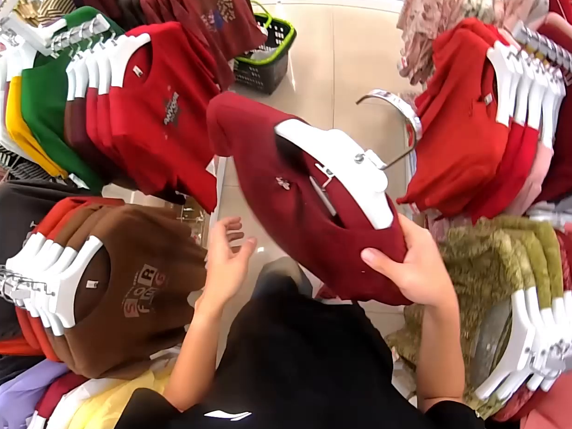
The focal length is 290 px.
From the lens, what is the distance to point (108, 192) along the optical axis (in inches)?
61.03

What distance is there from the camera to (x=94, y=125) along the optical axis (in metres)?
0.55

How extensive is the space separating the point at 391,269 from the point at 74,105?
766mm

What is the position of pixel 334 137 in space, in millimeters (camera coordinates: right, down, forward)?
(45, -72, 258)

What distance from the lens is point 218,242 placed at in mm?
443

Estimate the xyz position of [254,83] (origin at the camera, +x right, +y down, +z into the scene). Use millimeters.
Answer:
(-180, -797, 1605)

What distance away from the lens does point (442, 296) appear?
300 mm

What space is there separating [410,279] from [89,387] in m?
0.75

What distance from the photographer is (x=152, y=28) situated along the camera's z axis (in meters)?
0.58

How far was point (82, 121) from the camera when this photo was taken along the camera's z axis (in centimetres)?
56.0

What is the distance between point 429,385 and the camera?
13.98 inches

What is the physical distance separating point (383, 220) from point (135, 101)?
64.1cm

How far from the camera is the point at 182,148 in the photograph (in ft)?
2.85

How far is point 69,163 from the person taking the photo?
61.2 centimetres

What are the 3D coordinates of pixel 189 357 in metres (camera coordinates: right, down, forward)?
(-0.141, 0.214, 0.372)

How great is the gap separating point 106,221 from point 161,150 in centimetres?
30.2
